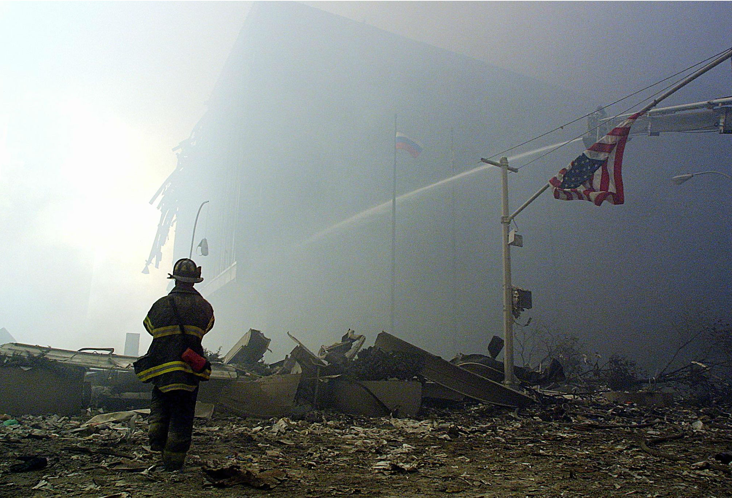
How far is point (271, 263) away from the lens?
33938mm

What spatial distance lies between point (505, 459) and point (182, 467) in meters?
3.97

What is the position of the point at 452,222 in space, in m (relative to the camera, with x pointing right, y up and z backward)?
(5.62, 1.73, -30.72)

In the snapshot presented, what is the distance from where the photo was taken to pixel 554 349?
24516 millimetres

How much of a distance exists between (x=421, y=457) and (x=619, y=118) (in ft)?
71.9

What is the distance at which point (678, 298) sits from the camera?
26.6m

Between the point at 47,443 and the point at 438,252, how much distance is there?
2642cm

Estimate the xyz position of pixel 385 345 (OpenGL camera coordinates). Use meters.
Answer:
(0.44, -2.16, -10.61)

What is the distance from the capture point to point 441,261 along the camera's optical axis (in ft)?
99.6

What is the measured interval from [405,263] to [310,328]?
7.40 m

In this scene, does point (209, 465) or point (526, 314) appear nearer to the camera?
point (209, 465)

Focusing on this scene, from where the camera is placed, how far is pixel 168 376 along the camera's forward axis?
4.53 meters

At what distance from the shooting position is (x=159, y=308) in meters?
4.85

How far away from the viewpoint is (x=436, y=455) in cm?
616

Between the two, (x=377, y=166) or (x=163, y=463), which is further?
(x=377, y=166)

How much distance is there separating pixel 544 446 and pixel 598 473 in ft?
5.71

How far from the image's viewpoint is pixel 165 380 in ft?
14.8

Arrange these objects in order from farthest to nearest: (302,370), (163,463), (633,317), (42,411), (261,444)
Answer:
(633,317) → (302,370) → (42,411) → (261,444) → (163,463)

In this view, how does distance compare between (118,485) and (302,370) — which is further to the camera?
(302,370)

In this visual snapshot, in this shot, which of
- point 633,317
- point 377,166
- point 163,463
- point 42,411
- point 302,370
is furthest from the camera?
point 377,166

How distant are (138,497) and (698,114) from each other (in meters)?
23.0

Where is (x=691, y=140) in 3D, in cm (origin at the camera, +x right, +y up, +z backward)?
(2013, 673, -2916)

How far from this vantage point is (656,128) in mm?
19984
